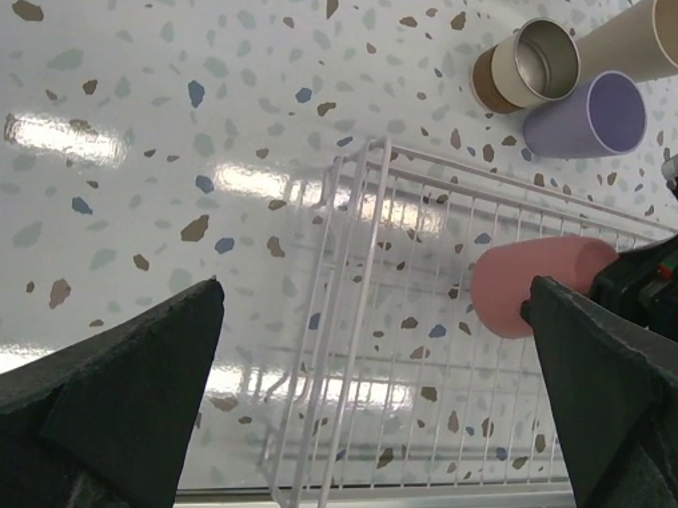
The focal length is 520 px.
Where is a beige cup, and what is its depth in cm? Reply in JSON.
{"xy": [657, 43], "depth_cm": 47.6}
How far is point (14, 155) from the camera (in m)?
0.360
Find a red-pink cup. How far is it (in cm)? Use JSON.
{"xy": [571, 259], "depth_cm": 35.5}
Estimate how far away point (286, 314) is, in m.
0.434
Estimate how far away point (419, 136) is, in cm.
50.4
